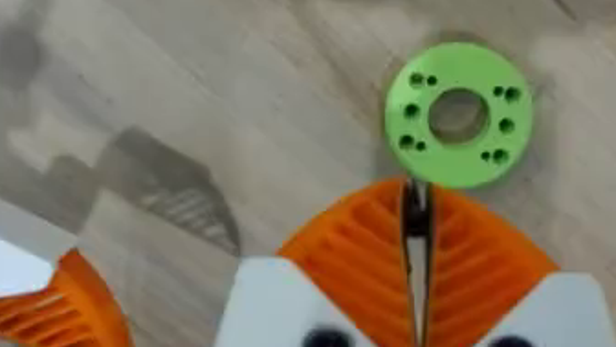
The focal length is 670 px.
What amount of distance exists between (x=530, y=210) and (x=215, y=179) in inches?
7.97

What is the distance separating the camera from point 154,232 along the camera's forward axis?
45.3 centimetres

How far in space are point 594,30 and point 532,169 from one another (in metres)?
0.093

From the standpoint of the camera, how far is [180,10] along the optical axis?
414 millimetres

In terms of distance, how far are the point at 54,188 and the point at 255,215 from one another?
12.8 cm

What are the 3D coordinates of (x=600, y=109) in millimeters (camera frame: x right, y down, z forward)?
(181, -40, 394)

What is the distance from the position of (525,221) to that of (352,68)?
14.7cm

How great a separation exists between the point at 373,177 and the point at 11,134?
8.88 inches

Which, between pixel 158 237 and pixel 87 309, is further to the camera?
pixel 158 237

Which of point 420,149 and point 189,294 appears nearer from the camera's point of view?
point 420,149

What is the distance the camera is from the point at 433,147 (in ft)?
1.298

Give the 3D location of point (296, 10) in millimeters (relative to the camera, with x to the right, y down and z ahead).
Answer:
(-6, -98, 405)

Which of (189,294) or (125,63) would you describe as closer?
(125,63)

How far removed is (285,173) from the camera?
1.417ft

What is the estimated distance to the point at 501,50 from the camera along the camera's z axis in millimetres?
394

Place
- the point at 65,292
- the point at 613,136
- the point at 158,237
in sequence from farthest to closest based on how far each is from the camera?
the point at 158,237 > the point at 613,136 > the point at 65,292

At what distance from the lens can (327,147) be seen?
1.389 ft

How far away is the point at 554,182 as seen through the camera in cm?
41.0

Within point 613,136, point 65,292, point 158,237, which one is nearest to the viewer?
point 65,292

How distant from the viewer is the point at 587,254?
0.419 metres

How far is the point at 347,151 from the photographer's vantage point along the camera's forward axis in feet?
1.386

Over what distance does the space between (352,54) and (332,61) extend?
0.013m

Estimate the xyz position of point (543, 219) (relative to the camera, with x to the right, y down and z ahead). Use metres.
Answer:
(0.152, 0.030, 0.417)
